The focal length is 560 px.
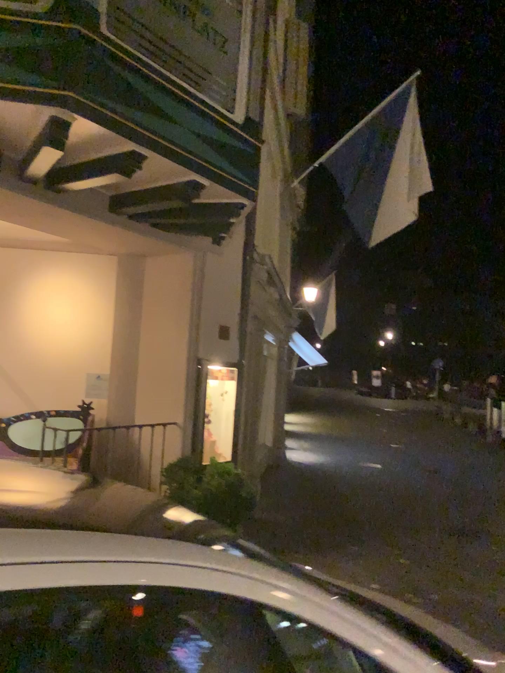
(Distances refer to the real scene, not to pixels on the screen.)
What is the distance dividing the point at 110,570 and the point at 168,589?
11 cm

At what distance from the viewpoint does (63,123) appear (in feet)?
10.0

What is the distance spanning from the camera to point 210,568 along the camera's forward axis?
39.9 inches

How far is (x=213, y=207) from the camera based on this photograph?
14.3 feet

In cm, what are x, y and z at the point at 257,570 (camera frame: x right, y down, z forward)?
(1, 47, 109)

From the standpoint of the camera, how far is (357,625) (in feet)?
3.54

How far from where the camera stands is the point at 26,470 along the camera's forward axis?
54.8 inches

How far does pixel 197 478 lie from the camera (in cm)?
448

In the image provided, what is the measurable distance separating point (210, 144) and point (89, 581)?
3445 mm

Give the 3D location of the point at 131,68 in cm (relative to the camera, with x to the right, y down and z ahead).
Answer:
(-70, -152, 327)

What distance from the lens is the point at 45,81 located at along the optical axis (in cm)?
294

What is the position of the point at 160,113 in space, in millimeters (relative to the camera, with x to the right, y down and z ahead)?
(-566, -1345, 3480)

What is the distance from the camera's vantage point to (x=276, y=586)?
41.7 inches

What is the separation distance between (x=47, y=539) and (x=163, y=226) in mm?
3945

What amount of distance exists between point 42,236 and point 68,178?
132 centimetres

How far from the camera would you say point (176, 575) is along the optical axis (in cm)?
95

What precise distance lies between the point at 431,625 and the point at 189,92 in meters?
3.30
